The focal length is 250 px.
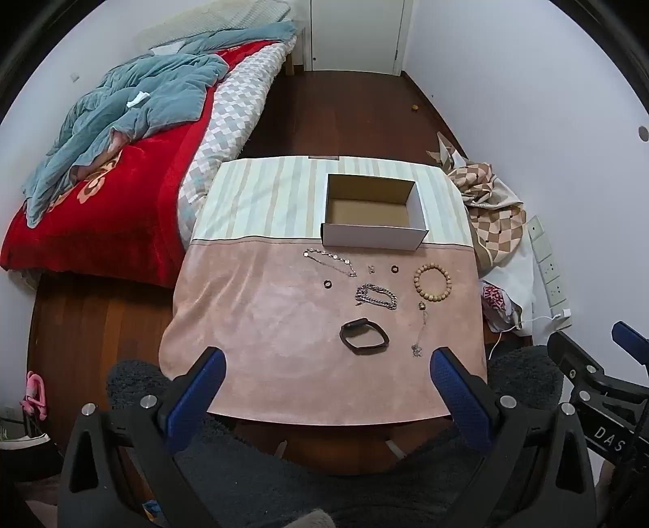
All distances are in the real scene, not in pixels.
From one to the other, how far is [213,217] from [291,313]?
264 millimetres

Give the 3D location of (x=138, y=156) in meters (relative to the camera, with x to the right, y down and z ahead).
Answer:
(-0.532, -0.337, 0.496)

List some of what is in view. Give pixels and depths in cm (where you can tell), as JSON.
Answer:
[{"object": "wooden bead bracelet", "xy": [433, 280]}, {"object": "blue quilt", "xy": [133, 113]}, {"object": "thin disc chain", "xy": [329, 262]}, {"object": "empty white cardboard box", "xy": [373, 237], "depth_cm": 41.7}, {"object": "small cloth-covered table", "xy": [259, 325], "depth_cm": 38.4}, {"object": "thin pendant necklace", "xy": [420, 330]}]

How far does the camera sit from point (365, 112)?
4.575ft

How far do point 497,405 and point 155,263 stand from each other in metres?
0.718

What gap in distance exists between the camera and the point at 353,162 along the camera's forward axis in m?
0.541

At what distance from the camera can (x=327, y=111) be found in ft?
4.540

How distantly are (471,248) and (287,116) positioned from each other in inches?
56.25

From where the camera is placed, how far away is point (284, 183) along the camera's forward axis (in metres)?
0.508

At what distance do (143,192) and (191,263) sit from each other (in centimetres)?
23.9

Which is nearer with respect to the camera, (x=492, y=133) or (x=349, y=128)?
(x=492, y=133)

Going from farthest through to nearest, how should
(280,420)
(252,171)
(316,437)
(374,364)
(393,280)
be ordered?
(316,437), (252,171), (393,280), (374,364), (280,420)

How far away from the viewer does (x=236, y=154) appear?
2.020 ft

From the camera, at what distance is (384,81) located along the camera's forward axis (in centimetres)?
167.8

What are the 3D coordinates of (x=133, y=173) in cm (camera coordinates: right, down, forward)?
(-50.2, -26.7, 46.2)

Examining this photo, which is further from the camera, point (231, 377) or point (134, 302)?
point (134, 302)

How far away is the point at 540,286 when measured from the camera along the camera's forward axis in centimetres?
67.3

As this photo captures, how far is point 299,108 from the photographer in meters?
1.402
